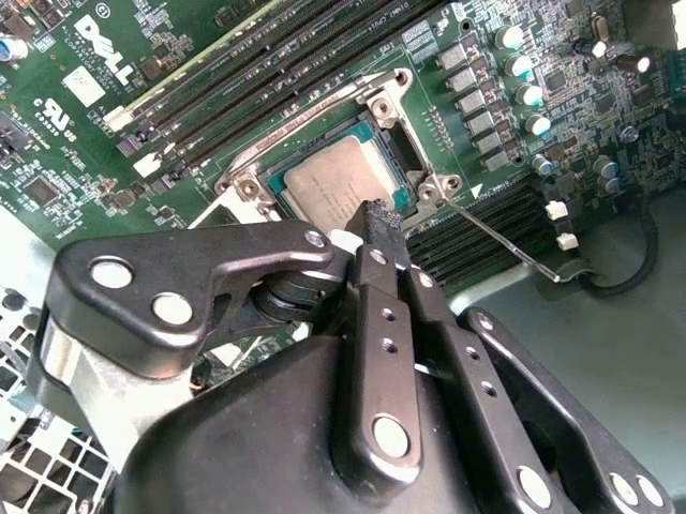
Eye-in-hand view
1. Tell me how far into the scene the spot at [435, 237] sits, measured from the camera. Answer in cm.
Approximately 21.8 centimeters
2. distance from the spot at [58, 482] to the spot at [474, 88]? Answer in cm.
Approximately 28.8 centimeters
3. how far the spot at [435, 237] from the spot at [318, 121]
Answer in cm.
Approximately 8.3 centimeters
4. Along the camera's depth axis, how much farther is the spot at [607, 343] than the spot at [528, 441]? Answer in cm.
Approximately 10.5 centimeters
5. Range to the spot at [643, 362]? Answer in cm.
Approximately 16.7 centimeters
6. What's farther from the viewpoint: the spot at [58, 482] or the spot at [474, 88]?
The spot at [58, 482]
